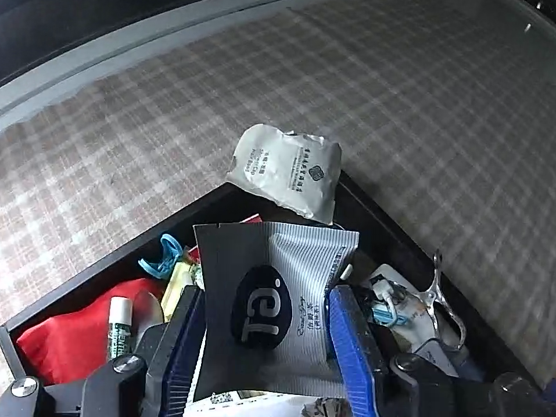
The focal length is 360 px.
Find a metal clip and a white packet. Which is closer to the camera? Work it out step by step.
Metal clip: at (438, 298), depth ≈ 25.9 cm
White packet: at (287, 170), depth ≈ 29.1 cm
Comparison: 25.9 < 29.1
Closer to the camera: metal clip
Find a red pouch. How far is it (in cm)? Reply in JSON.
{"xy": [70, 342], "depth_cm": 21.6}
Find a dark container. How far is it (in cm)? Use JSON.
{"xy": [64, 301], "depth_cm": 23.7}
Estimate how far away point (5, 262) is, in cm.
29.4
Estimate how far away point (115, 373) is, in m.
0.073
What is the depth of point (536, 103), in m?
0.541
